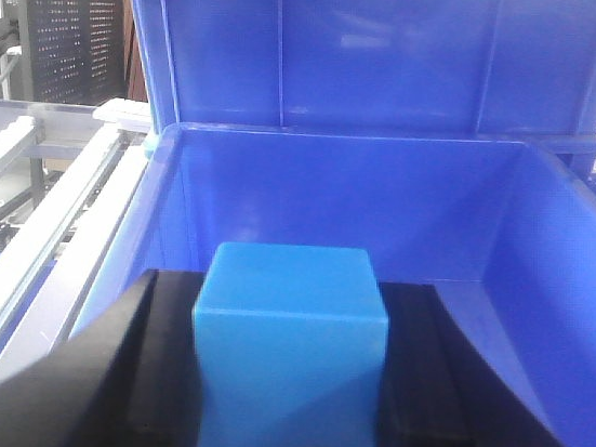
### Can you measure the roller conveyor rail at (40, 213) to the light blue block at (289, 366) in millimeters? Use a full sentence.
As the crow flies, the roller conveyor rail at (40, 213) to the light blue block at (289, 366) is 660 mm.

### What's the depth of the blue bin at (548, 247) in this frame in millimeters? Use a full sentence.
From the viewpoint of this photo, the blue bin at (548, 247) is 446 mm away.

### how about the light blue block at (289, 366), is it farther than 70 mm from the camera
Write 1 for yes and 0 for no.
1

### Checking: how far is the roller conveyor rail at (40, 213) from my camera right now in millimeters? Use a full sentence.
The camera is separated from the roller conveyor rail at (40, 213) by 670 mm.

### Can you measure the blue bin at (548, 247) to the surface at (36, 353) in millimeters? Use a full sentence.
distance from the blue bin at (548, 247) to the surface at (36, 353) is roughly 416 mm

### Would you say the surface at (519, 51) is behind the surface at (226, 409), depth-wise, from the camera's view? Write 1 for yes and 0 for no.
1

